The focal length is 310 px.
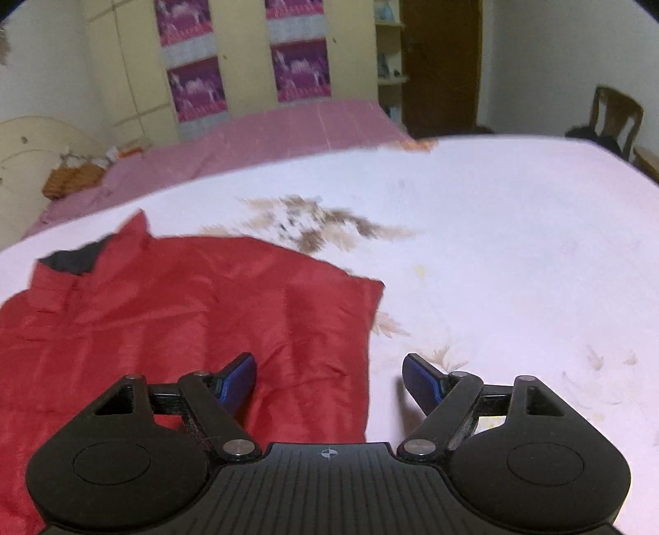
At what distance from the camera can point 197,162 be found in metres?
1.139

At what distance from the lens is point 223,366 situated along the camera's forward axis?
17.1 cm

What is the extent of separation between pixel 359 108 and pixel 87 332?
5.200ft

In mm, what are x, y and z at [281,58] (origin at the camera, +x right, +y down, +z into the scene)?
(-330, -1513, 1633)

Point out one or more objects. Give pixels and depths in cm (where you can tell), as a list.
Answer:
- wooden door (441, 62): 206.3 cm
- cream wardrobe (247, 62): 160.6 cm
- wooden chair (616, 113)

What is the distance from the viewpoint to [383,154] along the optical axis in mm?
393

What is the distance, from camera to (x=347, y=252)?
254 millimetres

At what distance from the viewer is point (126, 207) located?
372mm

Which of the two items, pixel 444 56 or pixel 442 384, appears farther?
pixel 444 56

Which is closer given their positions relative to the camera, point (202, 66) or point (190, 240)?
point (190, 240)

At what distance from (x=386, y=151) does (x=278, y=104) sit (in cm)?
187.1

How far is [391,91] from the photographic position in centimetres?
220.2

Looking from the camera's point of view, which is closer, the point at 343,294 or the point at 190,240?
the point at 343,294

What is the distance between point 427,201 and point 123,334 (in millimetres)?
301

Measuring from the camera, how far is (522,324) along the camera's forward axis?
187mm

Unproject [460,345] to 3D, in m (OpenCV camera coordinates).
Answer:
(0.083, 0.040, 0.183)

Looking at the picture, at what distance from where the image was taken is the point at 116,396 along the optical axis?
0.071m

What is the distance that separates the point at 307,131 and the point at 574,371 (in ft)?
4.291
